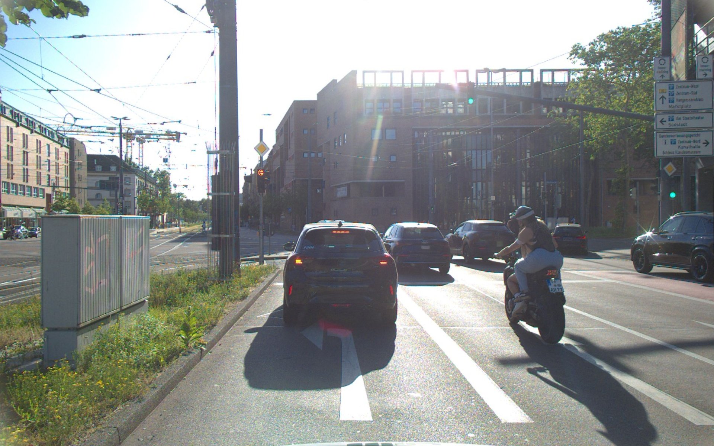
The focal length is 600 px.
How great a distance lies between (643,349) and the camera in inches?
289

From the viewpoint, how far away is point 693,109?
23819 mm

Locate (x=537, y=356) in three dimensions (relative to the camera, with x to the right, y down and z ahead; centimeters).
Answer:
(200, 150, 688)

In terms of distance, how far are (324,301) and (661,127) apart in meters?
20.5

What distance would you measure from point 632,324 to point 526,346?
260 centimetres

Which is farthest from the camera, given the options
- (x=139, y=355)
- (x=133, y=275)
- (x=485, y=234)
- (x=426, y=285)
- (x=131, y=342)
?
(x=485, y=234)

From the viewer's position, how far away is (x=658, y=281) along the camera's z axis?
15.3 m

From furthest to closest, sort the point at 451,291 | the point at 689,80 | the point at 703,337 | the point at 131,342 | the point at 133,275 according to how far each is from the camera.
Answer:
the point at 689,80 → the point at 451,291 → the point at 703,337 → the point at 133,275 → the point at 131,342

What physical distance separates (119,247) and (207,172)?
660 cm

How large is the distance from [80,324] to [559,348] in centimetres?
533

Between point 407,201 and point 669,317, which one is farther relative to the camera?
point 407,201

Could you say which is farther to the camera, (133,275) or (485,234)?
(485,234)

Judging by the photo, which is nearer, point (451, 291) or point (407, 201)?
point (451, 291)

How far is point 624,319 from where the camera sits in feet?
31.0

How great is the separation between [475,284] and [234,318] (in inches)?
292

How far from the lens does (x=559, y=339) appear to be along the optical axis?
7441mm

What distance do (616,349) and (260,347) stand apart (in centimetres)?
429

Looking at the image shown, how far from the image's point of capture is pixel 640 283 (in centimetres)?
1496

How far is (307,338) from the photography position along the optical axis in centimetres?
775

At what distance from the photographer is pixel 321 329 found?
27.6 feet

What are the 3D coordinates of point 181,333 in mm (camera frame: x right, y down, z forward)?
(-2285, 1369, 7564)

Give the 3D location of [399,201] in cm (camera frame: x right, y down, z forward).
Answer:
(482, -224, 7796)

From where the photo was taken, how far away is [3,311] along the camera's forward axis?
1048 cm
